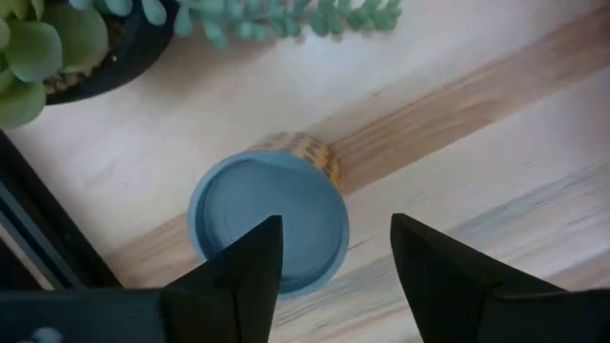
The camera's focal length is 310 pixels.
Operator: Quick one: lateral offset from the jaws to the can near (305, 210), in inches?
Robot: Close to 0.4 in left.
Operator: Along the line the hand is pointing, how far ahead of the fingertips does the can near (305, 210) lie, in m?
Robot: Around 0.015 m to go.
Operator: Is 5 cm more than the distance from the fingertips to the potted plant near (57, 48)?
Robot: no
